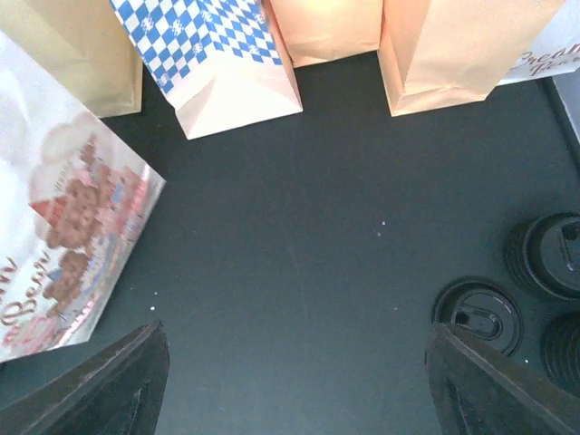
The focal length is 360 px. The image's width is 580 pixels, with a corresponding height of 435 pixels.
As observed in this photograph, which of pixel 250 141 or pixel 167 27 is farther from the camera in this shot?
pixel 250 141

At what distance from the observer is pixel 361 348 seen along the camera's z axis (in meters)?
0.380

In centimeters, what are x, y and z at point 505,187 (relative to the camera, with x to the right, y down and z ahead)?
(24.9, -3.6, 40.0)

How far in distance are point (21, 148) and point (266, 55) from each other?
21.9 centimetres

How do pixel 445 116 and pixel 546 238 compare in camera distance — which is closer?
pixel 546 238

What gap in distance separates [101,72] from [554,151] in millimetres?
518

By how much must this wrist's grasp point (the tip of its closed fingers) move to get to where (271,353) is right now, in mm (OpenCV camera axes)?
(-19, 115, 294)

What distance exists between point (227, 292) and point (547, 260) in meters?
0.325

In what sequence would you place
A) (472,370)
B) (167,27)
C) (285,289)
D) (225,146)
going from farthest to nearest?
(225,146)
(285,289)
(167,27)
(472,370)

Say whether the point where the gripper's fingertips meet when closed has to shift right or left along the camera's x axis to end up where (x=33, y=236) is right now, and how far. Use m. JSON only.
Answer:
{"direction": "left", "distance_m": 0.209}

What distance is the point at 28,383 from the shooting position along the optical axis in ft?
1.350

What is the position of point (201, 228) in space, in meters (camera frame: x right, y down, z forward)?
(-0.102, 0.012, 0.427)

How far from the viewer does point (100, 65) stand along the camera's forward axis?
383mm

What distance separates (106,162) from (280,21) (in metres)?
0.231

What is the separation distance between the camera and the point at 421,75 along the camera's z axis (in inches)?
13.84

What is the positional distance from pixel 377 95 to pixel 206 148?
224 millimetres

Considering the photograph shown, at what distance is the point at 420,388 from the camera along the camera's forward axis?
1.200 ft

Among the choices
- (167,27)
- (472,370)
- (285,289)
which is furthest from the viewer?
(285,289)

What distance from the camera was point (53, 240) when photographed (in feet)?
1.008

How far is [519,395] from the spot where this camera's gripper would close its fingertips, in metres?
0.052

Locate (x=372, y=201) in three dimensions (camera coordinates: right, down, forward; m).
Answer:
(0.100, -0.020, 0.413)

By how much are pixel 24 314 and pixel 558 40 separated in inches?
22.49

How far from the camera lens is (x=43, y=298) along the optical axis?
0.317 meters

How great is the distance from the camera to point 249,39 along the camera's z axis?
32.5 centimetres

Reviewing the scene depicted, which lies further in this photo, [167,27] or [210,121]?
[210,121]

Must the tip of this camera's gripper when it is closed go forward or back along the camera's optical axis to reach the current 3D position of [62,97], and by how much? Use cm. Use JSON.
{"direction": "forward", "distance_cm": 18.0}

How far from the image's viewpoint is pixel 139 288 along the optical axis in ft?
1.380
